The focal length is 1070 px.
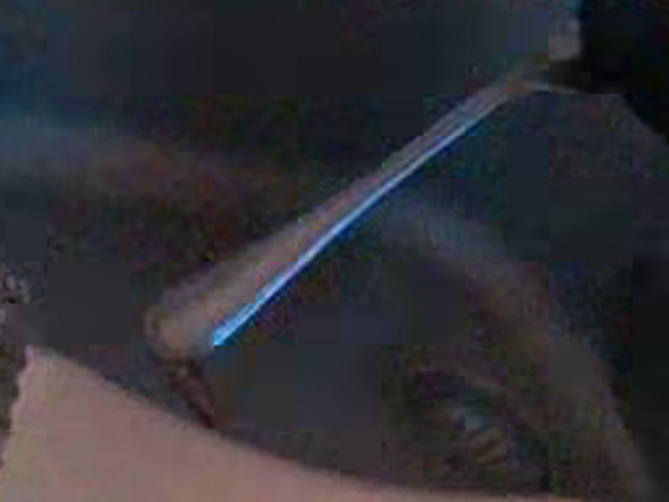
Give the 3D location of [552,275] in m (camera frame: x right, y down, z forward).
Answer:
(0.121, 0.014, 0.610)

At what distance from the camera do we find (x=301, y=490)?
17.4 cm

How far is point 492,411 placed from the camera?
1.833ft

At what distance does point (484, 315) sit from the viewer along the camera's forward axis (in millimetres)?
607

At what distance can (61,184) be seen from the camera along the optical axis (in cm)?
49.6

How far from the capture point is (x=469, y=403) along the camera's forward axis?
0.554 m

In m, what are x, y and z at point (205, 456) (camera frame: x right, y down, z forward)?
(-0.021, 0.033, 0.170)

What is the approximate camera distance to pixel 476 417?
1.804 ft

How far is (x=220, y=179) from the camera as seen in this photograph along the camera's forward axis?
550 millimetres

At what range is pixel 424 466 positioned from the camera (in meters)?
0.505

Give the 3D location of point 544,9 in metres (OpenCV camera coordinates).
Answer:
(0.111, -0.129, 0.572)

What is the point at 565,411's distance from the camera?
1.900 feet
